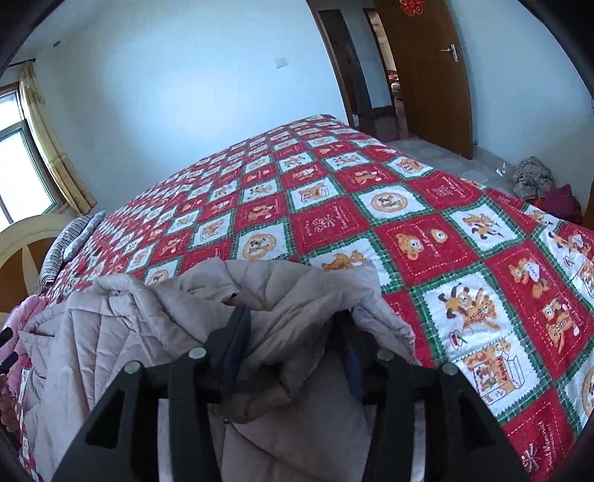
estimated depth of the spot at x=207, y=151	187.7 centimetres
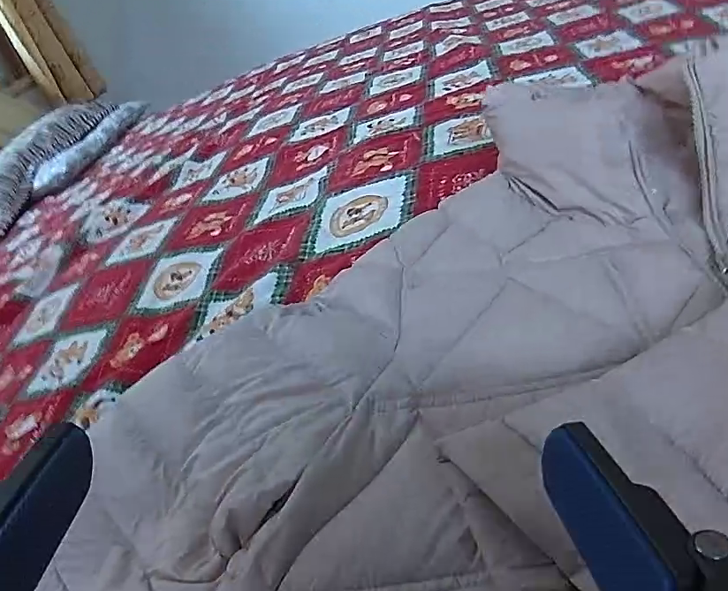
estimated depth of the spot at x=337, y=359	27.0 centimetres
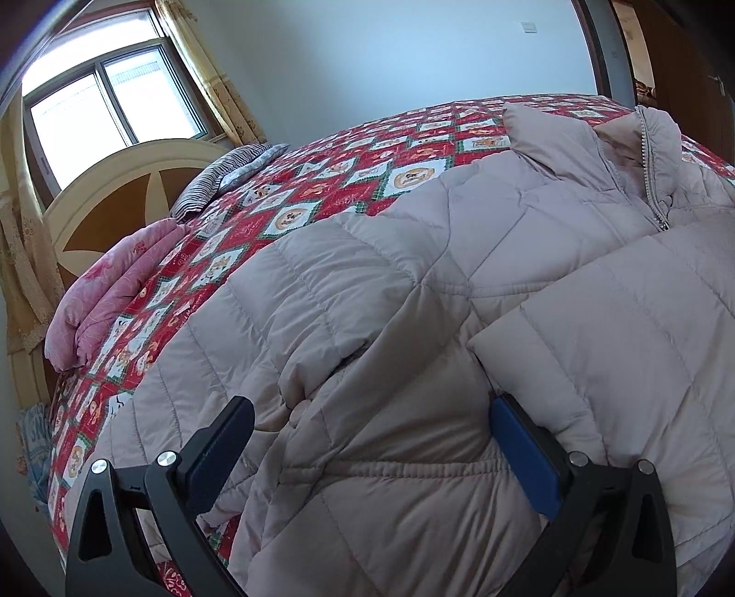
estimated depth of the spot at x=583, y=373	7.6 centimetres
